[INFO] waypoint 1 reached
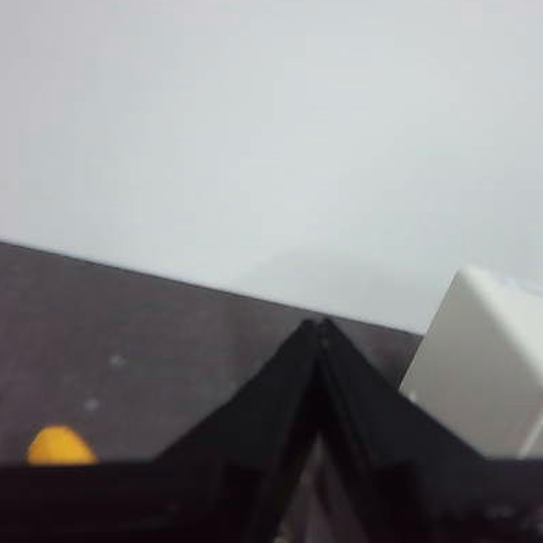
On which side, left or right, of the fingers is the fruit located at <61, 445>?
left
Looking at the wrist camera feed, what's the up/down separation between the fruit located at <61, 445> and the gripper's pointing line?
down 0.253 metres
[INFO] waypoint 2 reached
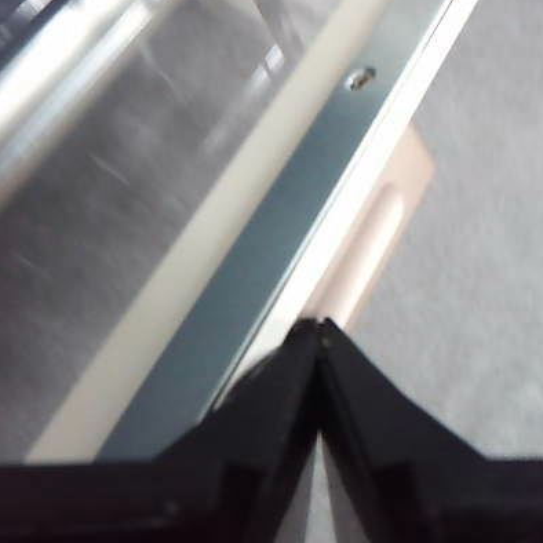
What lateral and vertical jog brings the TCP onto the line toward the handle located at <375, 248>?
right 0.013 metres, then up 0.009 metres
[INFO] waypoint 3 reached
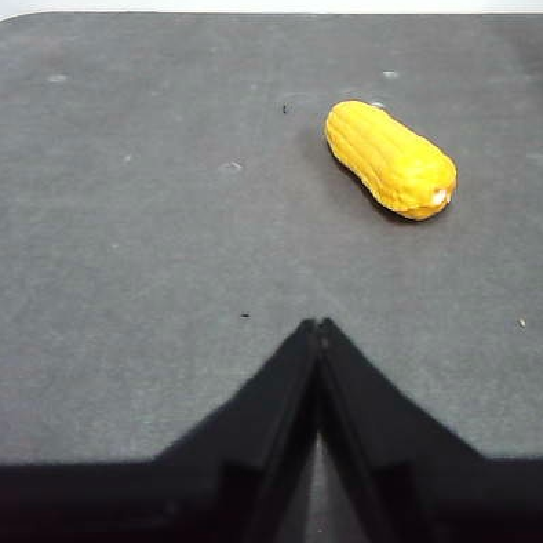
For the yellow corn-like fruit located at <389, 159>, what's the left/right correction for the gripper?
right 0.042 metres
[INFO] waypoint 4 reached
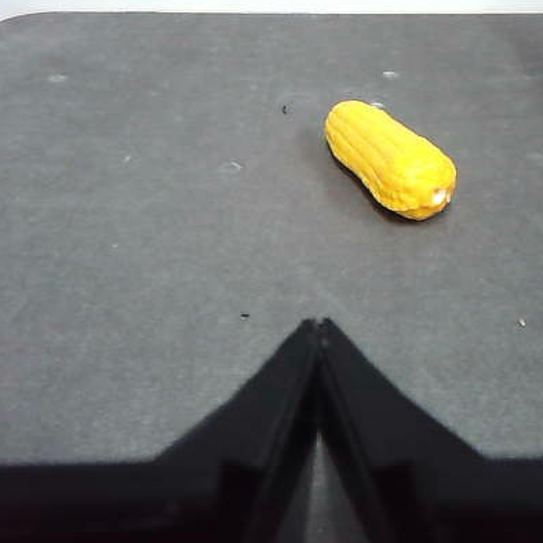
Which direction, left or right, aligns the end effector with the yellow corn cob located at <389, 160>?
right
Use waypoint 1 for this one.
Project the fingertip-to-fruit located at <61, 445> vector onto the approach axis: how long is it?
0.270 metres
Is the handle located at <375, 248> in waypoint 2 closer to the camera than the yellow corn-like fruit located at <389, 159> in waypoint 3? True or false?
true
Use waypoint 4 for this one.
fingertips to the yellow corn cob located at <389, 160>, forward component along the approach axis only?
0.250 metres
